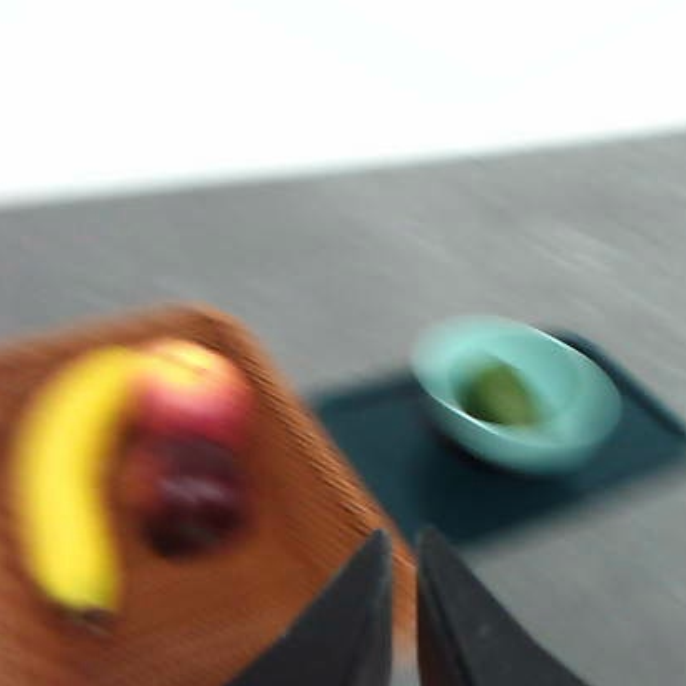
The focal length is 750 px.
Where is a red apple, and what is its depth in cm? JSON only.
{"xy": [195, 392], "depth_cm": 45.4}
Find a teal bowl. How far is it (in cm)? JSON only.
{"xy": [578, 401], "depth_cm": 53.0}
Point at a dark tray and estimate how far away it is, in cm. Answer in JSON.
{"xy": [419, 475], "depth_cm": 51.4}
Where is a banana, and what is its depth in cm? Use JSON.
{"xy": [68, 431], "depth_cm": 44.5}
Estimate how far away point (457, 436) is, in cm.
51.5
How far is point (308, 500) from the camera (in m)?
0.435
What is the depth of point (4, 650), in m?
0.330
